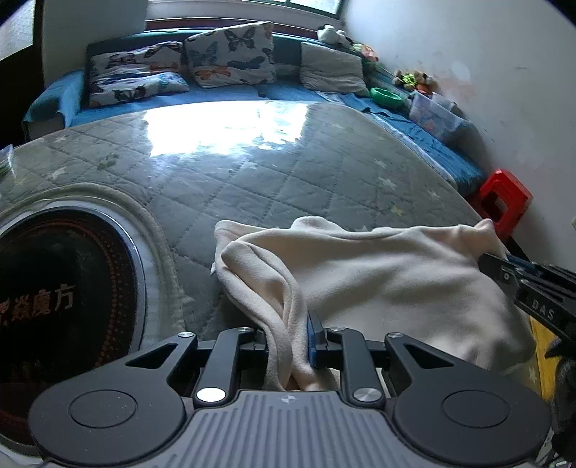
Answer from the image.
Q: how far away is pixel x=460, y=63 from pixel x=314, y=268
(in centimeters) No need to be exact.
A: 231 centimeters
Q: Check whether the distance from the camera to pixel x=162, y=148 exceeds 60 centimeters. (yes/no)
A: no
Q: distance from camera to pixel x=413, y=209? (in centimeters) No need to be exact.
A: 32 centimeters
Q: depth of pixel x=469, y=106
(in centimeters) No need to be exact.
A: 147 centimeters
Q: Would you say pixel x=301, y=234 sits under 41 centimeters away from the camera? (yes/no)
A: yes
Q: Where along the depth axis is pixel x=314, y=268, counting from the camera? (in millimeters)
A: 194 millimeters
